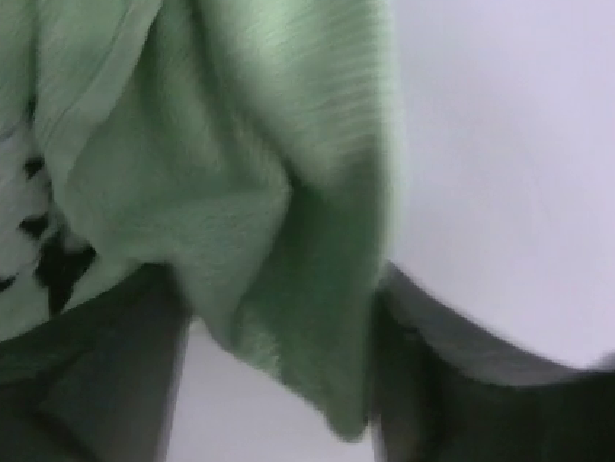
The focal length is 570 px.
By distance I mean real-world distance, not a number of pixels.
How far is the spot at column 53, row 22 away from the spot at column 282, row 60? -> About 47 millimeters.
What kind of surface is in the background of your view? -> A plain, pale whitish surface
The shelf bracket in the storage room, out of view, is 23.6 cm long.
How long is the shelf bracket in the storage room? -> 23.6 cm
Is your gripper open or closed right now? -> My gripper looks partly open, with its dark fingers apart on either side of the fabric.
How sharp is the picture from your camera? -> The picture is blurry and low in detail, especially around the dark shapes at the bottom.
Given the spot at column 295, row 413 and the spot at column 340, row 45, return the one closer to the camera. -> The spot at column 340, row 45.
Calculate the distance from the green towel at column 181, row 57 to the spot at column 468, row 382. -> About 88 millimeters.
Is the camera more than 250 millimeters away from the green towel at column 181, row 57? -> No.
